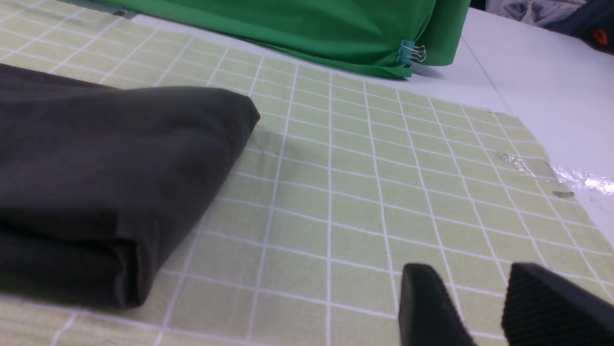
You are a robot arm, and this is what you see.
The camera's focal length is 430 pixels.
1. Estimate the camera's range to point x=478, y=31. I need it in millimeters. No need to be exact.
I'd estimate 1036 mm.
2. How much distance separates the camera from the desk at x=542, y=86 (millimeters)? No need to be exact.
Estimated at 802 mm.
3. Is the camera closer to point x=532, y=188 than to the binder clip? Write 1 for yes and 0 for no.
1
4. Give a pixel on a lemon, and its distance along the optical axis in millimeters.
I can't answer that: there isn't a lemon in the photo.
